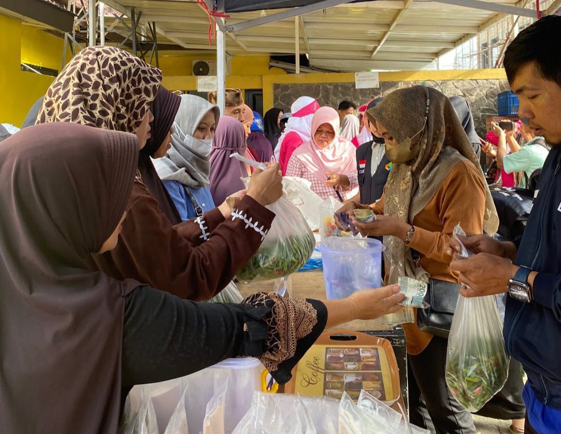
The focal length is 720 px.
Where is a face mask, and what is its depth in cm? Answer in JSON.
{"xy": [403, 150], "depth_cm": 208.7}
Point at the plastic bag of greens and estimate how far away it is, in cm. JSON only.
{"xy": [476, 349], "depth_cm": 176.7}
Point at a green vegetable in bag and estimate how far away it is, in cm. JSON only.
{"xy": [280, 246], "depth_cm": 193.8}
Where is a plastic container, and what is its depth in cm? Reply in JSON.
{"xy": [350, 265], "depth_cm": 200.0}
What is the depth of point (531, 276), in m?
1.53
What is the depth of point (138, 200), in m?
1.53
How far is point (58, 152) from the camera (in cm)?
125.2
